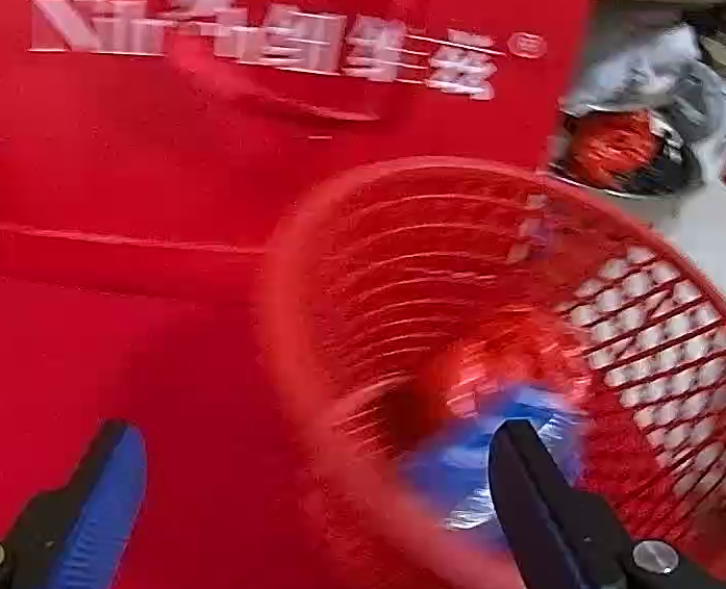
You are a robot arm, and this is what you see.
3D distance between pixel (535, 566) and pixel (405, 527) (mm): 81
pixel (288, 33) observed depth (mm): 318
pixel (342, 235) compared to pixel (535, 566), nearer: pixel (535, 566)
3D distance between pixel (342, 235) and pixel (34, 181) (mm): 208
